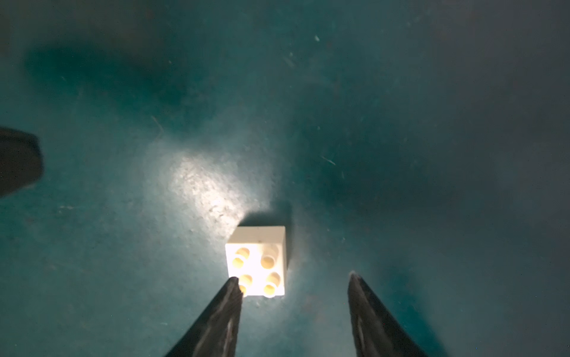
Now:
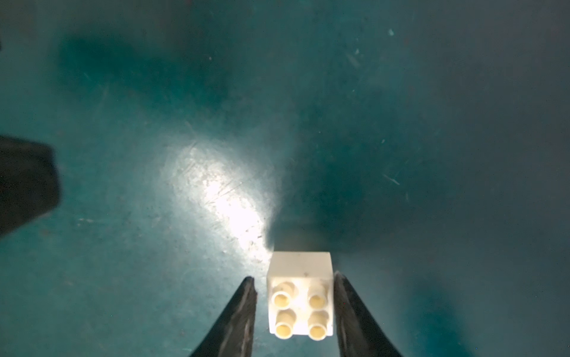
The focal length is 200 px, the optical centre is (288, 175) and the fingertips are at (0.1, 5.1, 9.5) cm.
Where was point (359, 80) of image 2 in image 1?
[294, 77]
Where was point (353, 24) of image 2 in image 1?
[286, 32]
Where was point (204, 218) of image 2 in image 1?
[172, 200]
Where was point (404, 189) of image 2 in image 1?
[340, 168]
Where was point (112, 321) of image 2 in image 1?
[93, 300]
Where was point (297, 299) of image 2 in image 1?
[251, 261]
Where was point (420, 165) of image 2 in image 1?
[351, 147]
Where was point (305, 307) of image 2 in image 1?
[258, 268]
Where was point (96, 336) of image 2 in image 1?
[79, 316]
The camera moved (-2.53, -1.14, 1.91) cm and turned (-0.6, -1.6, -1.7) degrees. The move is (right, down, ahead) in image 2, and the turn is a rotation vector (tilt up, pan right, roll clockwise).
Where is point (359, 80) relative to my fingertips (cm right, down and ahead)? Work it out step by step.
In image 1: (294, 77)
Lens distortion: small
Without the rotation = (294, 77) rotated by (0.6, 1.6, 1.7) degrees = (303, 75)
Parallax in x = 303 - 359 = -56 px
Pixels from centre = 303 - 288 = 15 px
Depth = (focal length * move right - pixels from centre * move ahead) / parallax = (200 * (-2.53) - 15 * 1.91) / (-56) = (-506 - 28.65) / (-56) = -534.65 / (-56) = 9.5 cm
Right of the camera ≈ 3.4 cm
Down from the camera ≈ -4.2 cm
From the fingertips = (right, down, depth) - fingertips = (3.4, -4.2, 9.5) - (0.1, 5.1, 9.5) = (3.3, -9.3, 0.0) cm
Between the fingers? no
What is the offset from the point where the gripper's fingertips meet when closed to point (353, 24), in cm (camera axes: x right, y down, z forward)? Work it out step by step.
In image 1: (286, 32)
Lens distortion: small
Without the rotation = (286, 32) rotated by (0.6, 1.6, 1.7) degrees = (296, 29)
Parallax in x = 296 - 353 = -57 px
Pixels from centre = 296 - 288 = 8 px
Depth = (focal length * move right - pixels from centre * move ahead) / parallax = (200 * (-2.53) - 8 * 1.91) / (-57) = (-506 - 15.28) / (-57) = -521.28 / (-57) = 9.1 cm
Right of the camera ≈ 2.9 cm
Down from the camera ≈ -6.4 cm
From the fingertips = (right, down, depth) - fingertips = (2.9, -6.4, 9.1) - (0.1, 5.1, 9.5) = (2.8, -11.5, -0.4) cm
Between the fingers? no
